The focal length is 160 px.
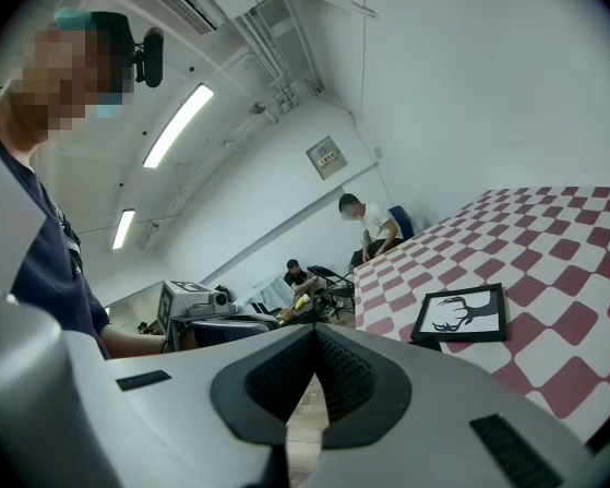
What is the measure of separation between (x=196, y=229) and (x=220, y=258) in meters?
0.849

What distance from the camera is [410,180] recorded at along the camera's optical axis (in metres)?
1.700

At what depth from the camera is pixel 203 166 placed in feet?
8.449

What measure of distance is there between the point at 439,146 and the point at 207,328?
4.990 feet

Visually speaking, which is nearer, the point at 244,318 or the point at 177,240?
the point at 244,318

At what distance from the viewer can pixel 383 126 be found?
4.848ft

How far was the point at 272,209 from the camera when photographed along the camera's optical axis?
2.806 m

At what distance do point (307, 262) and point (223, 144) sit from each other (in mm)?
2400

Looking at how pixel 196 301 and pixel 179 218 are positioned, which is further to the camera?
pixel 179 218

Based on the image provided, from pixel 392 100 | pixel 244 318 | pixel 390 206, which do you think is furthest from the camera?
pixel 390 206

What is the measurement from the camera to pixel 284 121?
7.850 feet

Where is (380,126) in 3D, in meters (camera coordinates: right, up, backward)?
(0.847, 1.363, -1.547)

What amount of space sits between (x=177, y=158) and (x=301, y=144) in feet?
6.963

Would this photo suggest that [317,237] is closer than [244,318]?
No

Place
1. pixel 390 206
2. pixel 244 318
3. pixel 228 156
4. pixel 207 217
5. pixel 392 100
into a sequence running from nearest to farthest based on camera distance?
pixel 244 318, pixel 392 100, pixel 390 206, pixel 228 156, pixel 207 217

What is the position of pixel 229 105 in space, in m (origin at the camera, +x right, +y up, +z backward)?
(-1.120, 1.991, -1.874)

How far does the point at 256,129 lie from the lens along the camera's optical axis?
2.483 meters

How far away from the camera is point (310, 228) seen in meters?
2.753

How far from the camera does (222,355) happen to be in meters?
0.067

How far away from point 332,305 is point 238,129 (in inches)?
119.70

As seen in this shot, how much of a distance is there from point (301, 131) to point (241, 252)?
2.450 meters

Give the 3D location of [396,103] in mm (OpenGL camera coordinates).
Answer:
(738, 1171, -995)

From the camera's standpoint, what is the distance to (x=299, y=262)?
2.944 meters
